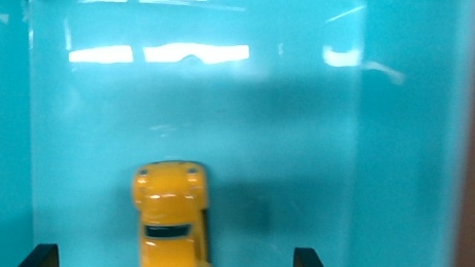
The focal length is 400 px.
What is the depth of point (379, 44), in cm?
23.7
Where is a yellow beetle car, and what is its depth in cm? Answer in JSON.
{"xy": [172, 238], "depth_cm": 24.6}
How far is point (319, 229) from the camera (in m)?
0.271
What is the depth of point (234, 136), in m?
0.271
